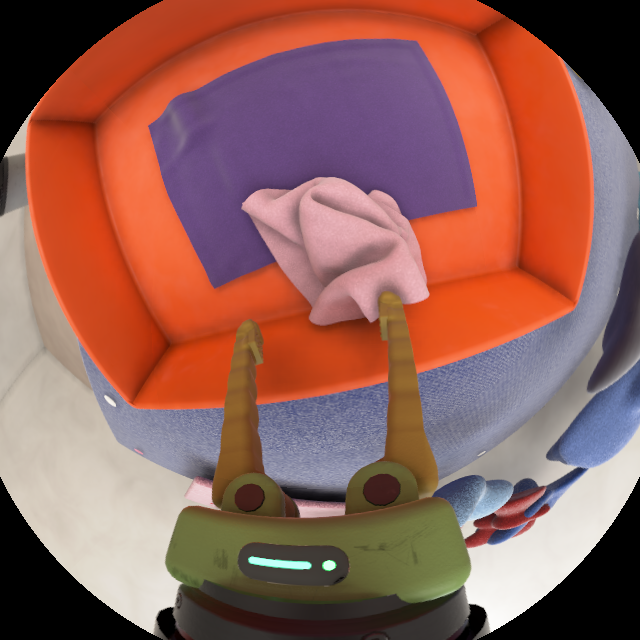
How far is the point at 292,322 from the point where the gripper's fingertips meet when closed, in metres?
0.093

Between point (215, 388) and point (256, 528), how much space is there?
190 mm

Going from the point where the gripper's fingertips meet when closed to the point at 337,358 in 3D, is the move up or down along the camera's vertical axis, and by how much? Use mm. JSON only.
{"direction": "down", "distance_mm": 35}

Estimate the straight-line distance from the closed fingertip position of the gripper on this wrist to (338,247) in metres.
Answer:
0.063

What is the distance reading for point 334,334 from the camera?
220 mm

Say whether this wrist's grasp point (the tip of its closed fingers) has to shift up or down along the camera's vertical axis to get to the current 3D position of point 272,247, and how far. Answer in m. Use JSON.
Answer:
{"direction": "up", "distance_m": 0.077}

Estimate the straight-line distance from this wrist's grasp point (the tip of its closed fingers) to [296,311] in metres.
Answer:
0.105

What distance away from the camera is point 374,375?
0.535 ft

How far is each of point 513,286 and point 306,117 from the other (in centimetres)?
32.5

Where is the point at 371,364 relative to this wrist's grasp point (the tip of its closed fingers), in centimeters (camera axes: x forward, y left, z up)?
(-0.1, -4.4, -3.8)

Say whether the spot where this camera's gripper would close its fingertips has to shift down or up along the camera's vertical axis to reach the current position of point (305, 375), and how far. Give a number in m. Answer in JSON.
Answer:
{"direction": "down", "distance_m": 0.049}

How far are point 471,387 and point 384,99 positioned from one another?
1.875 feet

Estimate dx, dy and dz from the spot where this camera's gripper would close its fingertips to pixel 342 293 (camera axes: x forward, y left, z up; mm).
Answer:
(7, -20, 22)

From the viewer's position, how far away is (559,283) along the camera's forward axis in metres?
0.159

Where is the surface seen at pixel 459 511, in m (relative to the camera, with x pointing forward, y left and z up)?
(0.296, -0.345, -0.473)

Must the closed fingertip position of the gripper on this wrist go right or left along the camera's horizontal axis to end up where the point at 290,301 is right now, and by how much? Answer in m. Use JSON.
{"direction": "left", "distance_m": 0.036}

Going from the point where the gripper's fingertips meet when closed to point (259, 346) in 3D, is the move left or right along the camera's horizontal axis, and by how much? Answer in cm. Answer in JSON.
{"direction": "left", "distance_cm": 4.1}

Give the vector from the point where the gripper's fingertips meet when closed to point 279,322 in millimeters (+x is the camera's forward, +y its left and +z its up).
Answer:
(95, 50, -4)

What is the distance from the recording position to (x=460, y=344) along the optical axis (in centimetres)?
16.1

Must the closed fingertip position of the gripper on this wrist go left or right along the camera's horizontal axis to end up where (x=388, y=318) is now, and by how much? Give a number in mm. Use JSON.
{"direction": "right", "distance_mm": 44}
